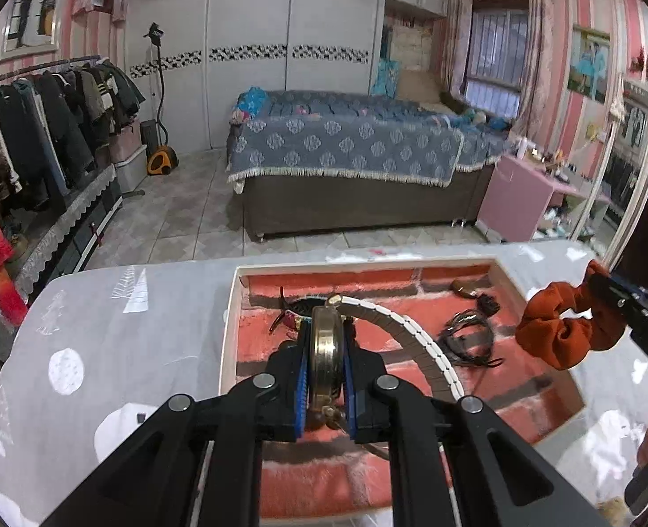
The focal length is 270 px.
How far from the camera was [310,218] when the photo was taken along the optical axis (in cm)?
158.6

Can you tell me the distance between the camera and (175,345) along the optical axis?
9.21 inches

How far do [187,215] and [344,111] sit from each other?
170.2 cm

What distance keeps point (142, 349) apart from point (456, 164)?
1.796 meters

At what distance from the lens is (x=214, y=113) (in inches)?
105.74

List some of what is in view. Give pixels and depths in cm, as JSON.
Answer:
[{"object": "jewelry tray", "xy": [229, 329], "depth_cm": 23.0}, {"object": "gold-cased wristwatch", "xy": [325, 356], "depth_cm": 9.0}]

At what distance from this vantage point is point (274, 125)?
45.95 inches

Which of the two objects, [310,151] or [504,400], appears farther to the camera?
[310,151]

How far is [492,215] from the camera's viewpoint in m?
1.722

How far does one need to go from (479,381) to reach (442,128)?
1.608 meters

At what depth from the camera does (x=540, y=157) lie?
1.359 m

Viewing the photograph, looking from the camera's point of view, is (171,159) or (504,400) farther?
(171,159)

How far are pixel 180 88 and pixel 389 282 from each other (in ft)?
10.964

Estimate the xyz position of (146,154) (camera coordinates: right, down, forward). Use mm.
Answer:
(-1935, -1180, 2369)

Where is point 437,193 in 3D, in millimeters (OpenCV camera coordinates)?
(743, -458, 1654)

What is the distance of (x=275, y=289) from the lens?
30.0 centimetres

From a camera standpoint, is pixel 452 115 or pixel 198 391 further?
pixel 452 115

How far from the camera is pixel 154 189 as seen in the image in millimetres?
2157
